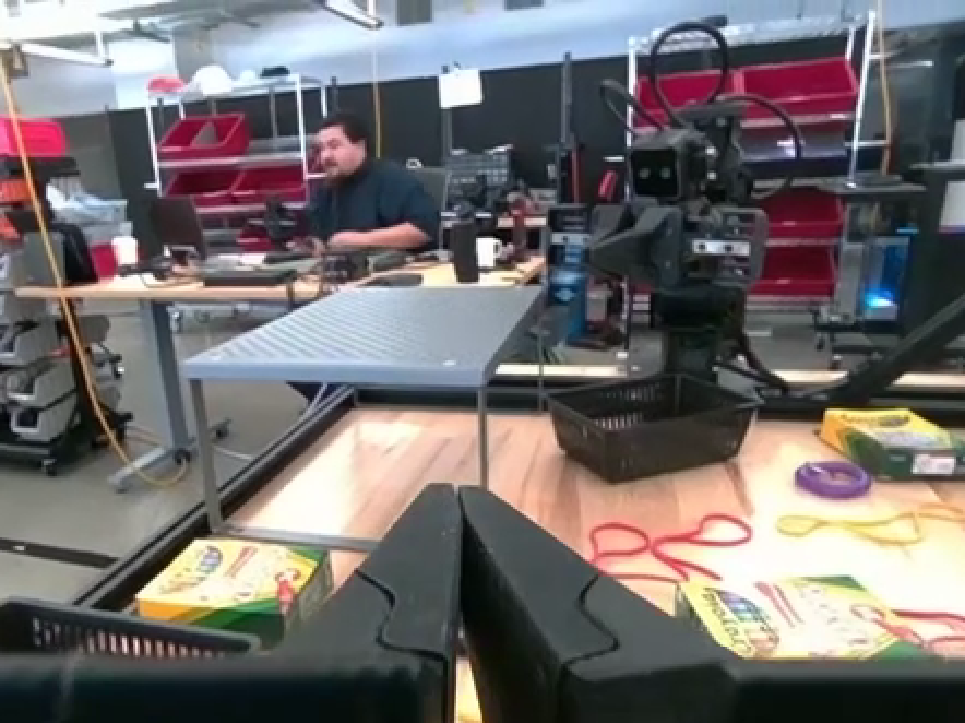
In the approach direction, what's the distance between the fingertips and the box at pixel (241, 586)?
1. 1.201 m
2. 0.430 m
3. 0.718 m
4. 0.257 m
4
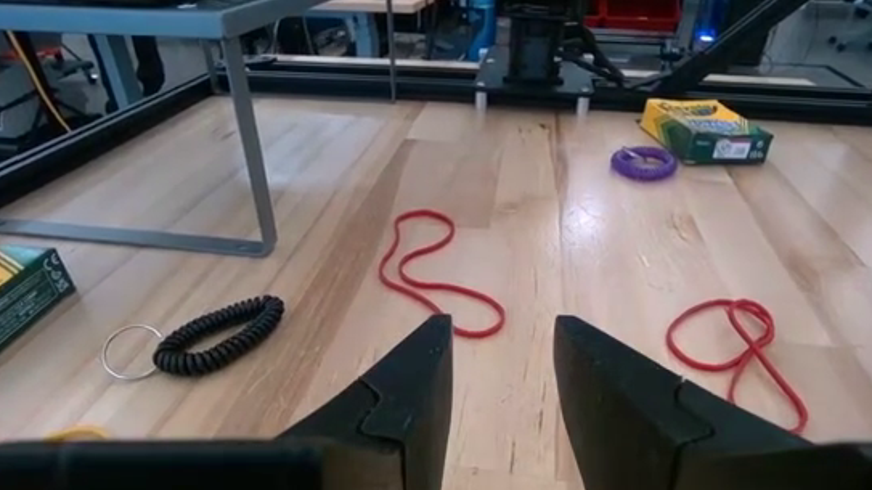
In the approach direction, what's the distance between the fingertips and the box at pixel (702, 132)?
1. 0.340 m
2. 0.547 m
1
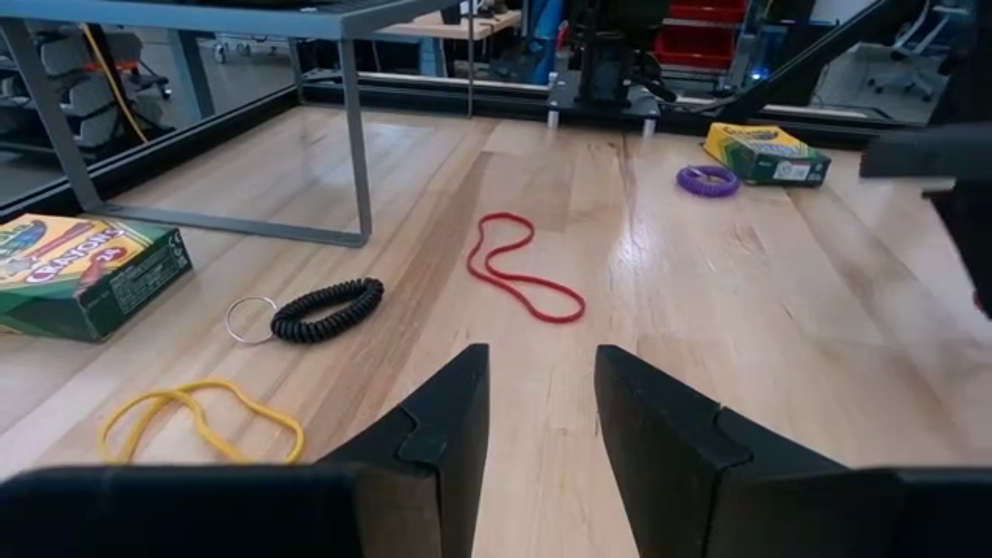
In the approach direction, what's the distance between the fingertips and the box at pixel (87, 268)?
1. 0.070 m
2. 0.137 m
2
